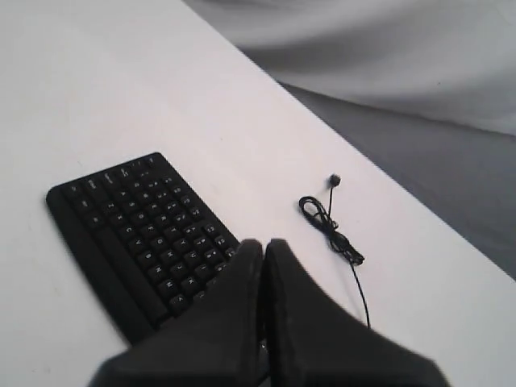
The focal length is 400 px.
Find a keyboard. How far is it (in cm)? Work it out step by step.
Position in the image: (151, 249)
Edge pixels: (84, 272), (201, 200)
Size in the image = sqrt((201 - 84)^2 + (272 - 200)^2) = 137 px
Real size ≈ 14.8 cm
Distance from the camera = focal length * real size / size in the image = 400 * 14.8 / 137 = 43.2 cm
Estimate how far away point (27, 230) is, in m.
0.41
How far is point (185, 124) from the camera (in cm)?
60.4
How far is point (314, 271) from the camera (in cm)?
47.4
